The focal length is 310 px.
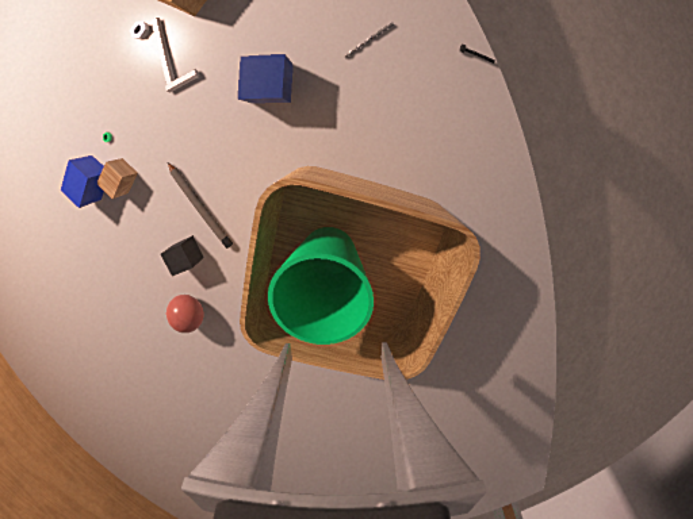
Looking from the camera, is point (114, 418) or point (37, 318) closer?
point (37, 318)

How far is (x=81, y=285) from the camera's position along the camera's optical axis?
0.955ft

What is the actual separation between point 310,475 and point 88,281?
0.454 meters

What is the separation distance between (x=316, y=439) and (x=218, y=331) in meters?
0.216

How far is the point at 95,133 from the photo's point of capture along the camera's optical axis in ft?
0.723

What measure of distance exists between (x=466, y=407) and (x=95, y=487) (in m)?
0.969

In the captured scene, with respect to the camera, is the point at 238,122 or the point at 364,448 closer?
the point at 238,122

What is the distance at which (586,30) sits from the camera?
0.718 m

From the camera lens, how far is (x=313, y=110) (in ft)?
0.729

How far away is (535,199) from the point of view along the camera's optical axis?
24.6 cm

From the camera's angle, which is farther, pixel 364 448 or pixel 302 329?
pixel 364 448

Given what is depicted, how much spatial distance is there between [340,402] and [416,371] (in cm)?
15.9

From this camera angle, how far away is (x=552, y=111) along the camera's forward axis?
882 mm

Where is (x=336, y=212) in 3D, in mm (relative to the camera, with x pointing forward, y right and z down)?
(253, -8, -39)

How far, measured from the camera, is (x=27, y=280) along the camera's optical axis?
0.293 m

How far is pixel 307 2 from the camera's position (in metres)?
0.184

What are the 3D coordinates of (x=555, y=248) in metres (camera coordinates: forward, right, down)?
(1.099, 0.899, -0.049)
